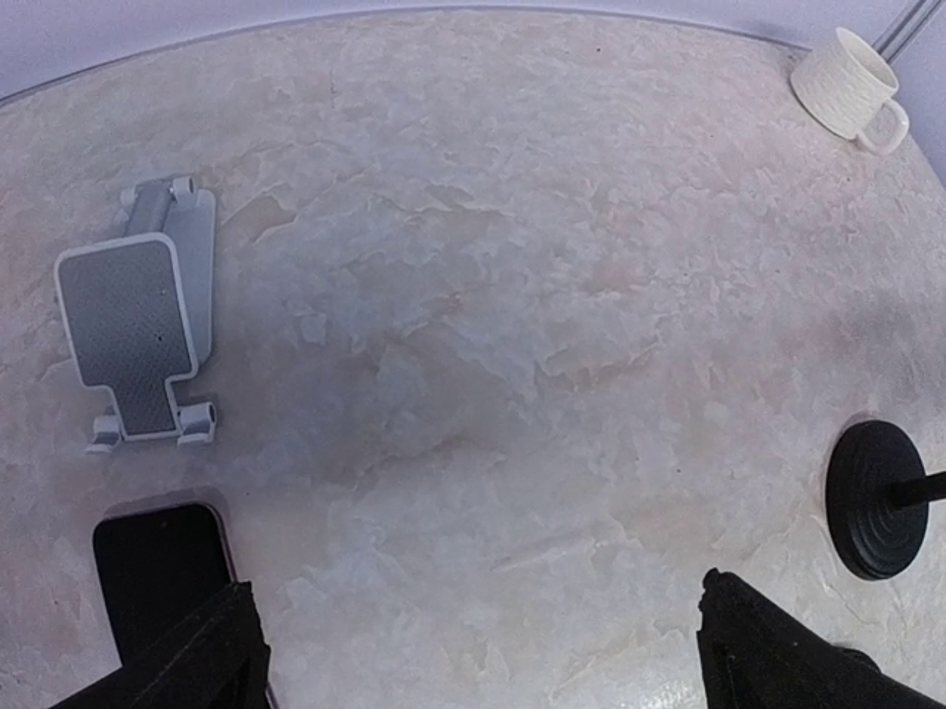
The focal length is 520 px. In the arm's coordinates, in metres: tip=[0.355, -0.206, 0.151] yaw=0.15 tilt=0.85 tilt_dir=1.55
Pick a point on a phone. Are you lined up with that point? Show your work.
Phone: pixel (163, 562)
Going straight down, the gripper lands at: (422, 581)
Error right in the image ≈ -0.121 m
Error up in the image ≈ 0.001 m
Image right, in the arm's axes = (cos(yaw), sin(yaw)) = (cos(0.15), sin(0.15)) = (0.989, 0.149)
Image up, in the arm's axes = (-sin(yaw), cos(yaw)) = (-0.149, 0.989)
Move = error right * image right + error up * image up = -0.121 * (0.989, 0.149) + 0.001 * (-0.149, 0.989) = (-0.120, -0.017) m
New position = tip + move = (0.355, -0.206) + (-0.120, -0.017) = (0.235, -0.223) m
Distance to move = sqrt((-0.120)^2 + (-0.017)^2) = 0.121 m
Lined up (within 0.02 m)? 0.121 >= 0.02, so no
